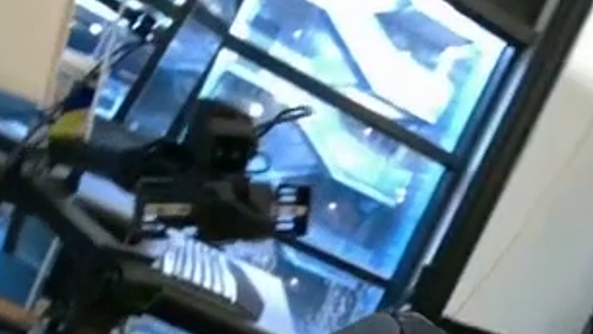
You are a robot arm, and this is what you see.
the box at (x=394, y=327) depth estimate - 10 cm
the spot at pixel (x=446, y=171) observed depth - 371 cm
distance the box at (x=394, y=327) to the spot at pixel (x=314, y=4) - 356 cm
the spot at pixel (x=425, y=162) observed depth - 371 cm
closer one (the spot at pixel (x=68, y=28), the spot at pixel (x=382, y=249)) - the spot at pixel (x=68, y=28)
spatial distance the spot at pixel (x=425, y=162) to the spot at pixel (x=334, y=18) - 97 cm
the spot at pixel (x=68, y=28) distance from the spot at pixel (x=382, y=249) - 332 cm
